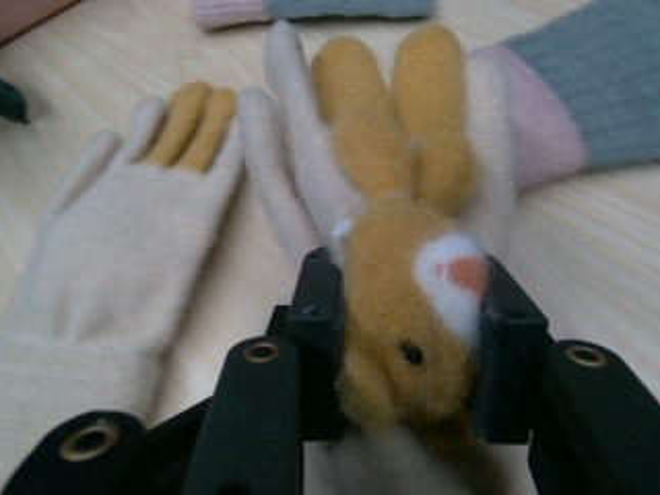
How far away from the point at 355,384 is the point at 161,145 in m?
0.183

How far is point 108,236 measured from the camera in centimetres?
19.6

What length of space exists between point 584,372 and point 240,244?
16.7 centimetres

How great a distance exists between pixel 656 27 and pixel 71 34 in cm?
35.1

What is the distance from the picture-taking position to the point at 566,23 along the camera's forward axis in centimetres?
21.8

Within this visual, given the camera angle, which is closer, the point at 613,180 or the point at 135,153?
the point at 613,180

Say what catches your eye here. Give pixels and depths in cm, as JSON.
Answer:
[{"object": "cream glove", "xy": [306, 172], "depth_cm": 11.4}]

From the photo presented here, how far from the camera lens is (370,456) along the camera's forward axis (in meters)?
0.082

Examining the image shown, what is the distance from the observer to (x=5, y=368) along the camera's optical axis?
0.593 ft

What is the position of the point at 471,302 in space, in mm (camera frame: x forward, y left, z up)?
(79, -25, -10)

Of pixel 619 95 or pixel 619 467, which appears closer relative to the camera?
pixel 619 467

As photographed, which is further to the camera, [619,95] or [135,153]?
[135,153]

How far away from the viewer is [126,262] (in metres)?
0.191

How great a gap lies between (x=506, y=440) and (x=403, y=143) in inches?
2.62

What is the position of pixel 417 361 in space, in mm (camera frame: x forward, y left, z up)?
(77, -15, -20)

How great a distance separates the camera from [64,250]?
0.194m

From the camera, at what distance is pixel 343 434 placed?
0.081 meters

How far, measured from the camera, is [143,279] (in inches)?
7.49
